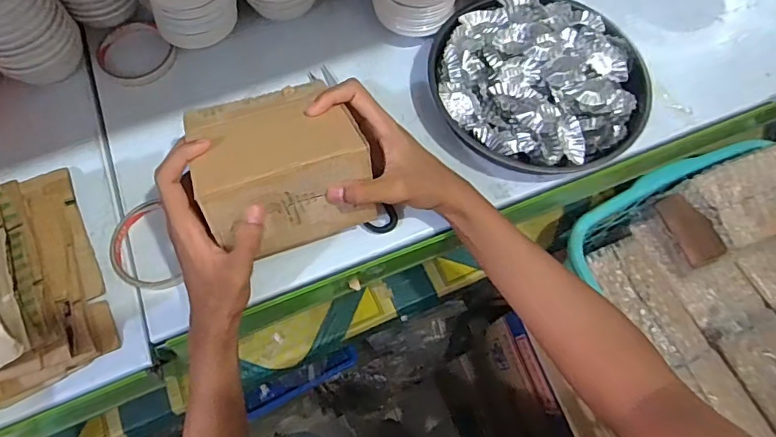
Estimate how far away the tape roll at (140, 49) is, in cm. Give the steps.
Endpoints: (95, 54), (175, 54)
True size ≈ 8.9 cm
Apparent size = 175 - 95 = 80 px
Focal length ≈ 490 px
Depth = focal length · true size / apparent size = 490 · 8.9 / 80 = 54.5 cm
